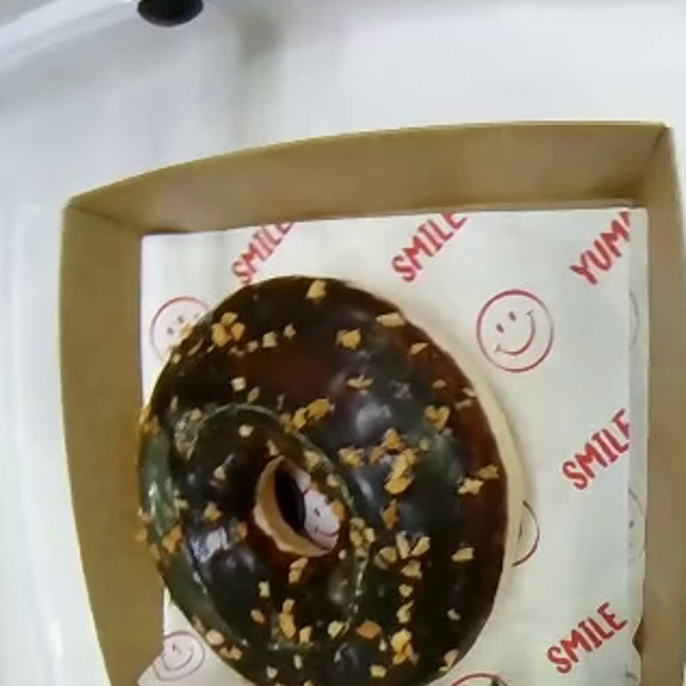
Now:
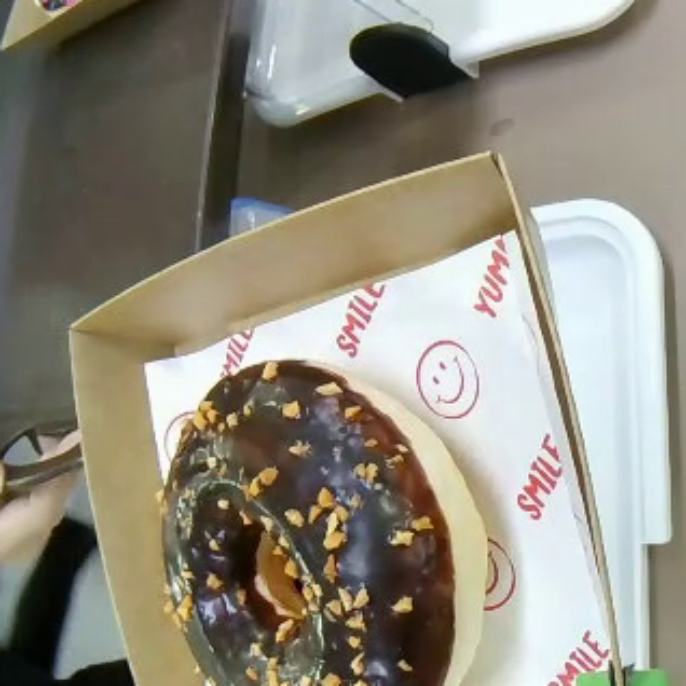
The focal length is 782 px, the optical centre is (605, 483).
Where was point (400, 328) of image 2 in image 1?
moved
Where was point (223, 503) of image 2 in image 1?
moved
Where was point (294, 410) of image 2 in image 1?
moved
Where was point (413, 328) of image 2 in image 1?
moved
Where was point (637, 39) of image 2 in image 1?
out of view
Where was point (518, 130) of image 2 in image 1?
out of view
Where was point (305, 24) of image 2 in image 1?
out of view
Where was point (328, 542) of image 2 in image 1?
moved
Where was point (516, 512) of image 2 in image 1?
moved
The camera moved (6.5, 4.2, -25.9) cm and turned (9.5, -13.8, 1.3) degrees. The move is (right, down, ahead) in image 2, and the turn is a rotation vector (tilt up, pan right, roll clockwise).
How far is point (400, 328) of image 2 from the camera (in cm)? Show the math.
In image 1: it moved, so can't triangulate
Estimated depth ≈ 17.9 cm
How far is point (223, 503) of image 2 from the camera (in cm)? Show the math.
In image 1: it moved, so can't triangulate
Estimated depth ≈ 15.8 cm
